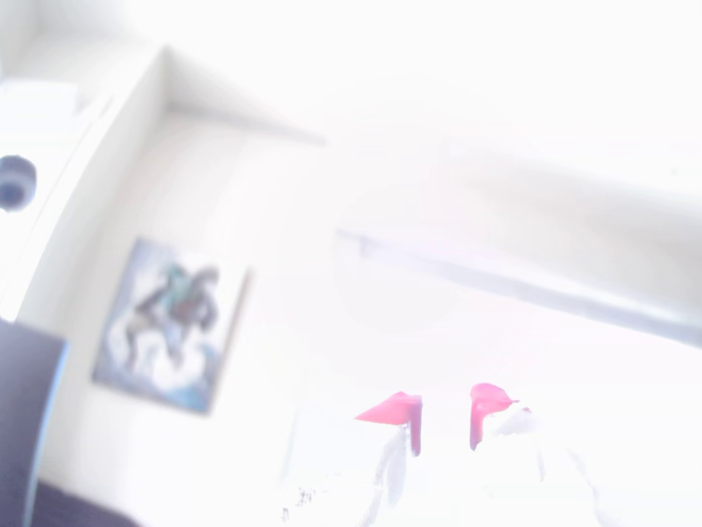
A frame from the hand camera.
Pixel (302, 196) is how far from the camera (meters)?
approx. 1.390 m

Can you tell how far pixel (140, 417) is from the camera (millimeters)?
approx. 1077 mm

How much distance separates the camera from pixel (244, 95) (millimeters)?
approx. 1377 mm

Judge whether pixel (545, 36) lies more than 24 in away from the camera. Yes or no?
yes

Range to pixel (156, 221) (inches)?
approx. 51.2 in

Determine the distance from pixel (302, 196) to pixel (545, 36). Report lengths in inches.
approx. 26.0 in

